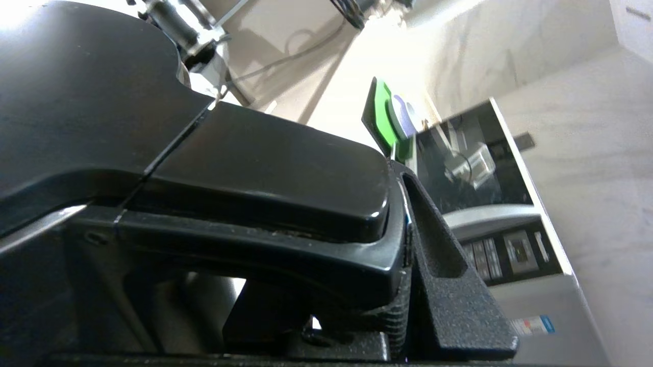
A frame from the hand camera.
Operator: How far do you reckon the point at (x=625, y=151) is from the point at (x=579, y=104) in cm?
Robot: 28.3 cm
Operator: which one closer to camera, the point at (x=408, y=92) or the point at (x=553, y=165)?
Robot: The point at (x=553, y=165)
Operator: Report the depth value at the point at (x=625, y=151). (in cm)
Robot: 87.9 cm
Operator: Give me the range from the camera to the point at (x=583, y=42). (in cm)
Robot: 121.2 cm
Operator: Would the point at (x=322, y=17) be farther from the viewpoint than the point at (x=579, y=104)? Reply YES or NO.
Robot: YES
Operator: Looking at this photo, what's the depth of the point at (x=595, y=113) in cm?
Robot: 103.2 cm
